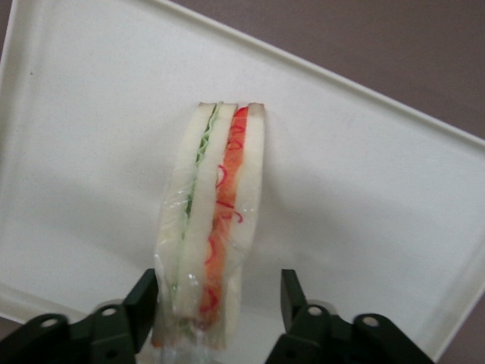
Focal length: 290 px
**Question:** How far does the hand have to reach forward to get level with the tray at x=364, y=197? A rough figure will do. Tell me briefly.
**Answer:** To be level with the tray at x=364, y=197, the gripper must still advance 2in.

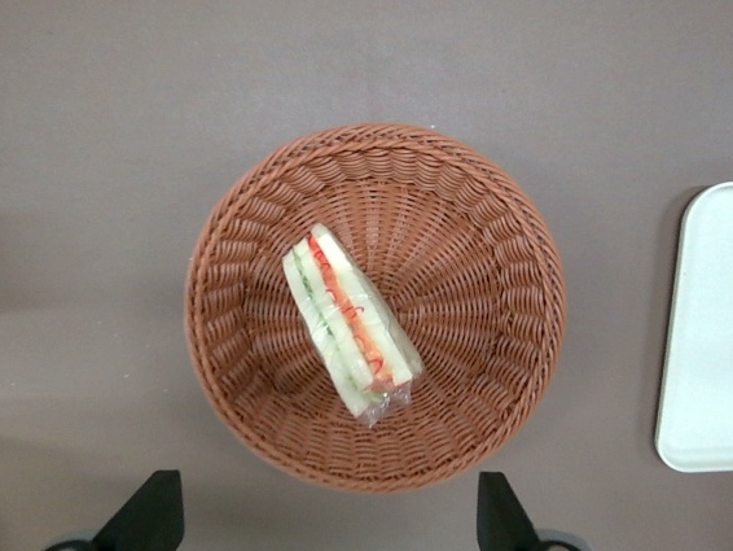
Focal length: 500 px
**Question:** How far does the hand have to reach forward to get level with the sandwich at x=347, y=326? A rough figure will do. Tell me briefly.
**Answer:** To be level with the sandwich at x=347, y=326, the gripper must still advance 7in.

